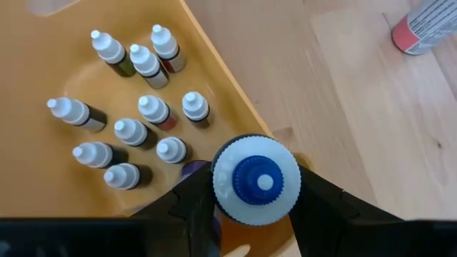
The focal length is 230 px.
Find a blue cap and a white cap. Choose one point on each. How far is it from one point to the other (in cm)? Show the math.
Blue cap: at (258, 178), depth ≈ 7.0 cm
White cap: at (121, 177), depth ≈ 15.8 cm
Difference in the image plane ≈ 8.5 cm
Depth difference = 15.8 - 7.0 = 8.8 cm
Distance = √(difference in the image plane² + depth difference²) = √(8.5² + 8.8²) = 12.2 cm
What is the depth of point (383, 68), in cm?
20.2
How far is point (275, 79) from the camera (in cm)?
20.2
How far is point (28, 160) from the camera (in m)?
0.143
